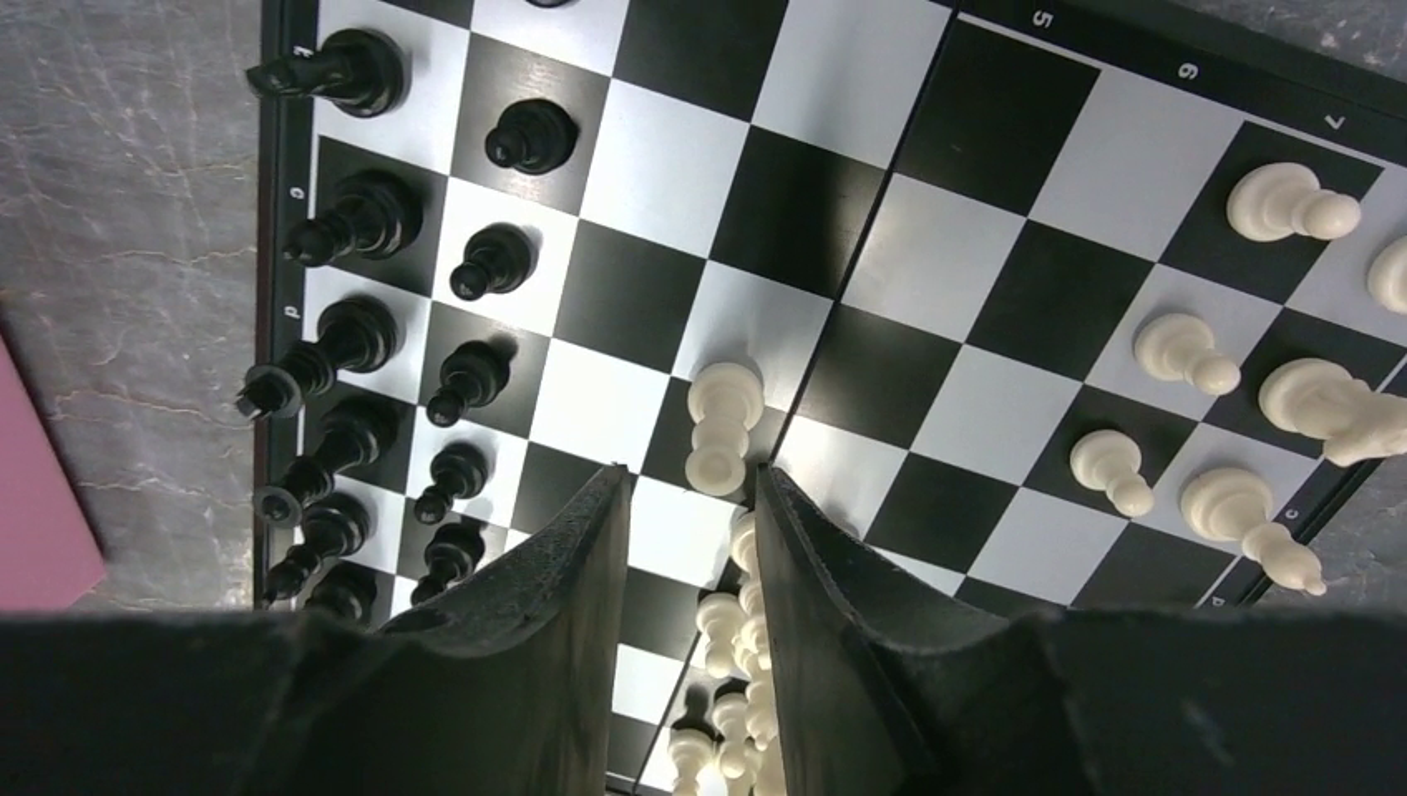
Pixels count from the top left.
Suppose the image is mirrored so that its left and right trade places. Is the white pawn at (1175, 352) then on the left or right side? Left
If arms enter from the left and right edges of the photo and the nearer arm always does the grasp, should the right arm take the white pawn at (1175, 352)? Yes
